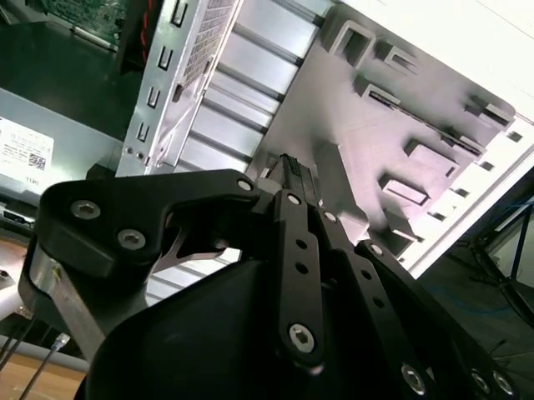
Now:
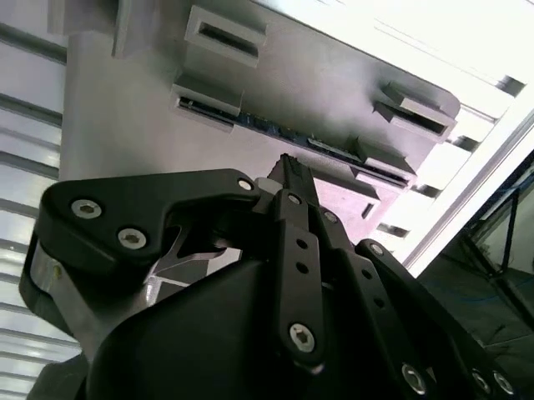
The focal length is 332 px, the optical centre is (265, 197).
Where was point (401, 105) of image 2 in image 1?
[486, 107]
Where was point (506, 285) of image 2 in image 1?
[514, 290]
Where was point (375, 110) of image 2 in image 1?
[465, 110]
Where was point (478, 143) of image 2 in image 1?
[521, 137]
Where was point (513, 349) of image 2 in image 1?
[513, 366]
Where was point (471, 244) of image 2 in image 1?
[483, 254]
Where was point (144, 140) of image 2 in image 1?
[327, 115]
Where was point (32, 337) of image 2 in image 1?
hidden
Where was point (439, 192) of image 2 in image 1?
[492, 167]
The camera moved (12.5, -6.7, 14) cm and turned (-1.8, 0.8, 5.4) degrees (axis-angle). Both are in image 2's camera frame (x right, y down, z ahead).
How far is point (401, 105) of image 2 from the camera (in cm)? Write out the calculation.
In image 1: (486, 107)
Lens distortion: small
Corrected for the turn = (486, 107) rotated by (1.8, -0.8, -5.4) degrees = (472, 76)
Shift in x = 472 - 401 = 71 px
Pixels from centre = 472 - 265 = 207 px
Depth = (focal length * move right - pixels from centre * move ahead) / shift = (332 * 12.5 - 207 * 14) / 71 = (4150 - 2898) / 71 = 1252 / 71 = 17.6 cm
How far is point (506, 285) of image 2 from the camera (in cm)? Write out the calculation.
In image 1: (514, 290)
Lens distortion: small
Corrected for the turn = (514, 290) rotated by (1.8, -0.8, -5.4) degrees = (512, 255)
Shift in y = 255 - 285 = -30 px
Pixels from centre = 255 - 197 = 58 px
Depth = (focal length * move down - pixels from centre * move ahead) / shift = (332 * (-6.7) - 58 * 14) / (-30) = (-2224.4 - 812) / (-30) = -3036.4 / (-30) = 101.2 cm
